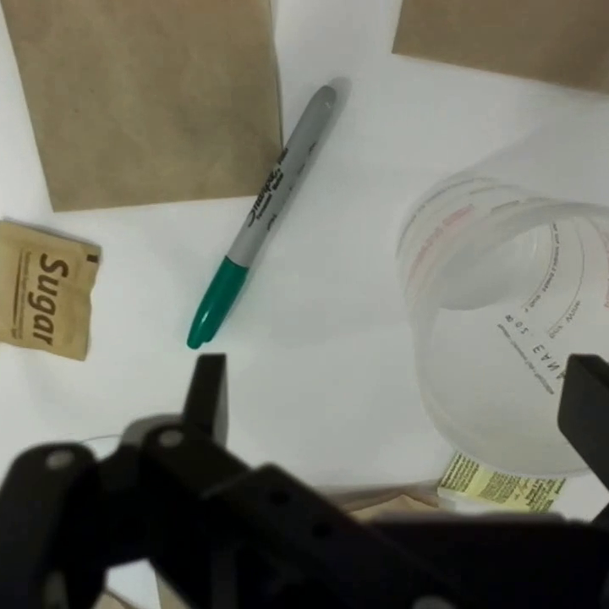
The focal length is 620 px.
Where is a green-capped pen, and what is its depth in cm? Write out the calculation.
Position in the image: (260, 216)
Edge pixels: (192, 349), (333, 87)
Span in the image = sqrt((333 - 192)**2 + (349 - 87)**2) = 298 px
Physical span ~ 13.6 cm
Depth = focal length * physical span / span in the image = 620 * 13.6 / 298 = 28.3 cm
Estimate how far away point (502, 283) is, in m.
0.286
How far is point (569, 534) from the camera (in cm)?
9.3
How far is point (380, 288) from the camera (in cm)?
29.8
